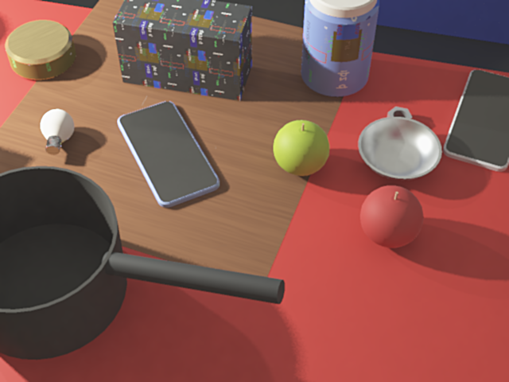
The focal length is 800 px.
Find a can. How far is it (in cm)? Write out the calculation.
Pixel: (40, 49)
Edge pixels: (9, 58), (72, 40)
Size in the image = √((72 - 9)² + (58 - 40)²) = 66 px
Real size ≈ 8.2 cm
Distance from the camera = focal length · real size / size in the image = 800 · 8.2 / 66 = 99.4 cm
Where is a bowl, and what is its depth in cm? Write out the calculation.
Pixel: (399, 148)
Edge pixels: (359, 148), (441, 148)
Size in the image = 441 - 359 = 82 px
Real size ≈ 9.4 cm
Distance from the camera = focal length · real size / size in the image = 800 · 9.4 / 82 = 91.7 cm
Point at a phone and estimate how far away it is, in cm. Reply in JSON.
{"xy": [482, 122], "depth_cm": 96.4}
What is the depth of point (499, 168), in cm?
92.0
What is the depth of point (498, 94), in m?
0.995
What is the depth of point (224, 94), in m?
0.994
